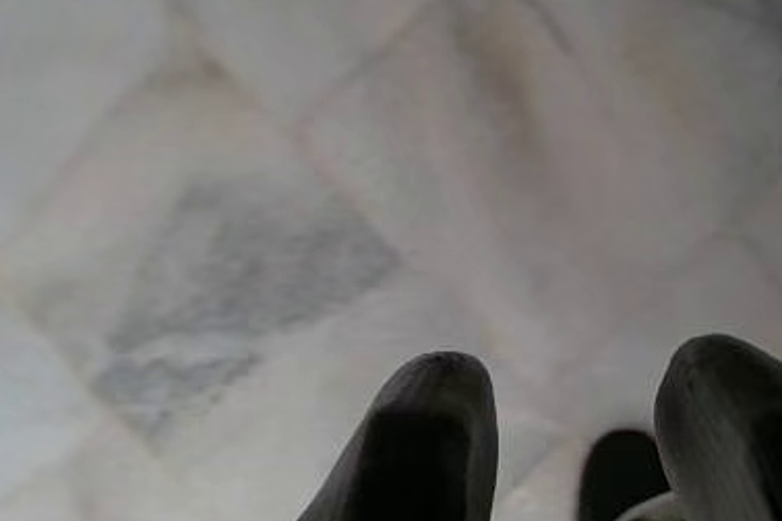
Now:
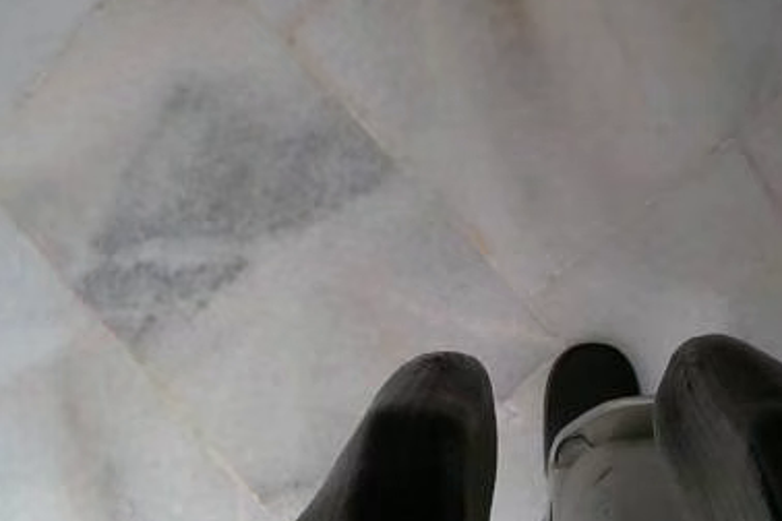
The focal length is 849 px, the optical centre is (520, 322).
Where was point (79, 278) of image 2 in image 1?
[95, 375]
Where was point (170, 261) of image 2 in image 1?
[184, 357]
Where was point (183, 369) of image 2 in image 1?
[197, 463]
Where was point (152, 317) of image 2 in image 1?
[166, 412]
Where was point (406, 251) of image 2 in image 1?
[416, 342]
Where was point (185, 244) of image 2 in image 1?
[198, 341]
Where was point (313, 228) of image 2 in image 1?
[324, 322]
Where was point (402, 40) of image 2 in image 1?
[407, 138]
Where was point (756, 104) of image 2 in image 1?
[752, 191]
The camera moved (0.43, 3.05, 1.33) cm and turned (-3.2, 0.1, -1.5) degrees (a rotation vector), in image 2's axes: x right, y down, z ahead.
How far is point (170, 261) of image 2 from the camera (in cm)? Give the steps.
In image 1: (184, 357)
Lens distortion: small
With the camera's turn undone = (184, 357) rotated by (3.2, -0.1, 1.5) degrees = (182, 301)
Shift in y = 301 − 261 = 40 px
Pixels from centre = 301 − 322 = -21 px
Depth = (focal length × move down − pixels from centre × move ahead) / shift = (849 × 3.05 − (-21) × 1.33) / 40 = (2589.45 − (-27.93)) / 40 = 2617.38 / 40 = 65.4 cm
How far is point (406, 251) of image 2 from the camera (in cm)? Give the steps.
In image 1: (416, 342)
Lens distortion: small
With the camera's turn undone = (416, 342) rotated by (3.2, -0.1, 1.5) degrees = (415, 292)
Shift in y = 292 − 251 = 41 px
Pixels from centre = 292 − 322 = -30 px
Depth = (focal length × move down − pixels from centre × move ahead) / shift = (849 × 3.05 − (-30) × 1.33) / 41 = (2589.45 − (-39.9)) / 41 = 2629.35 / 41 = 64.1 cm
